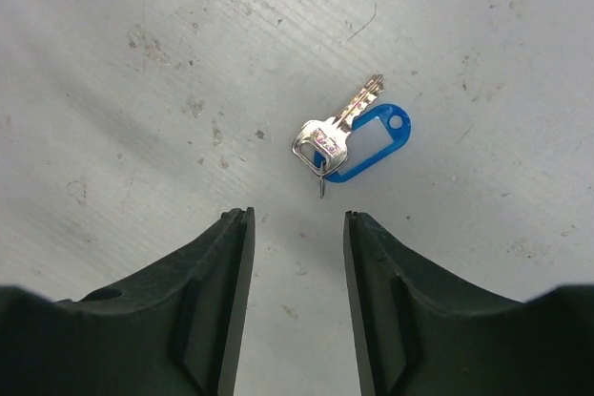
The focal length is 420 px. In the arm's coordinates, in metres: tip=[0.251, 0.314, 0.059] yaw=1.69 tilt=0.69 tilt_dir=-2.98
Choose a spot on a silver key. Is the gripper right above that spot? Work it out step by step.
Silver key: pixel (324, 134)
Where the gripper would land: (303, 185)
Offset right in the image: about 0.010 m
Offset up in the image: about 0.024 m
Image right, in the arm's axes = (cos(yaw), sin(yaw)) = (cos(1.69), sin(1.69)) = (-0.119, 0.993)
Image up, in the arm's axes = (-sin(yaw), cos(yaw)) = (-0.993, -0.119)
Move = offset right * image right + offset up * image up = 0.010 * (-0.119, 0.993) + 0.024 * (-0.993, -0.119) = (-0.025, 0.007) m
Target = tip + move = (0.251, 0.314) + (-0.025, 0.007) = (0.226, 0.321) m
Length of the move = sqrt((-0.025)^2 + 0.007^2) = 0.026 m
Lined up (within 0.02 m)? 0.026 >= 0.02, so no
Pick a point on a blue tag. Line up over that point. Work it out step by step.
Blue tag: pixel (383, 112)
Where the gripper would land: (303, 185)
Offset right in the image: about 0.036 m
Offset up in the image: about 0.035 m
Image right, in the arm's axes = (cos(yaw), sin(yaw)) = (cos(1.69), sin(1.69)) = (-0.119, 0.993)
Image up, in the arm's axes = (-sin(yaw), cos(yaw)) = (-0.993, -0.119)
Move = offset right * image right + offset up * image up = 0.036 * (-0.119, 0.993) + 0.035 * (-0.993, -0.119) = (-0.039, 0.032) m
Target = tip + move = (0.251, 0.314) + (-0.039, 0.032) = (0.212, 0.346) m
Length of the move = sqrt((-0.039)^2 + 0.032^2) = 0.050 m
Already lined up (within 0.02 m)? 0.050 >= 0.02, so no
